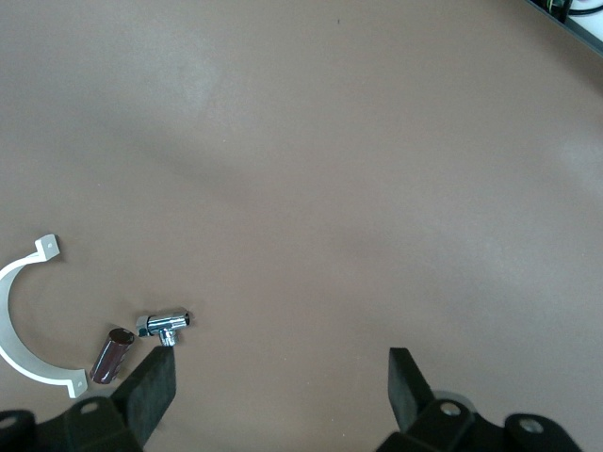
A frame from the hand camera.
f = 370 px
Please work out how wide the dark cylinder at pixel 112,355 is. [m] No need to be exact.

I'd put it at 0.03 metres.

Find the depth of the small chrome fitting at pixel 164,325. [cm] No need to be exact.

I'd say 42 centimetres.

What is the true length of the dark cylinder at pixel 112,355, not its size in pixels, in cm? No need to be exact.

Probably 7 centimetres.

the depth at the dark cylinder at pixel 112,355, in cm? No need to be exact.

Roughly 43 centimetres from the viewpoint.

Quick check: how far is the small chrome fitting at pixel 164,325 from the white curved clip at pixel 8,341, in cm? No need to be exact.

The distance is about 20 centimetres.

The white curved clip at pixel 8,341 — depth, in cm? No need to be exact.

Its depth is about 44 centimetres.

